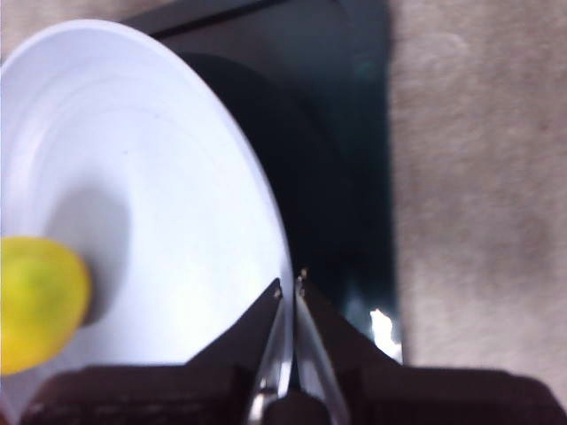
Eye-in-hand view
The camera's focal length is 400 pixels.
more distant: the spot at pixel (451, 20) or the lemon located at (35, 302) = lemon located at (35, 302)
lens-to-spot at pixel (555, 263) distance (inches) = 4.8
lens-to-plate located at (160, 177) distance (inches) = 6.7
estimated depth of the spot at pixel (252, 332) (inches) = 3.6
